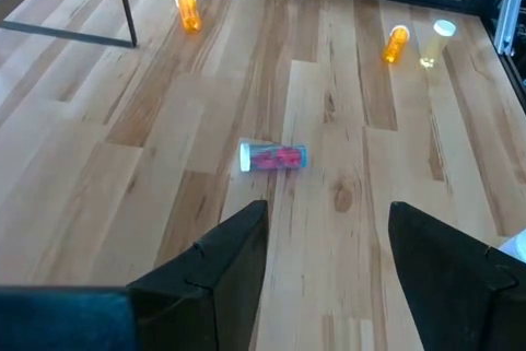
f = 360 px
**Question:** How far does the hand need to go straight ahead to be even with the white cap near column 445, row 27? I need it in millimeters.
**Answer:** 396 mm

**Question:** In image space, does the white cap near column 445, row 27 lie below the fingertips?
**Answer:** no

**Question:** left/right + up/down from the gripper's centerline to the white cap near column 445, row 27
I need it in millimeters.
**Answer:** 175 mm right, 57 mm up

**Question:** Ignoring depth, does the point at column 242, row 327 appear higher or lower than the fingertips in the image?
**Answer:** lower

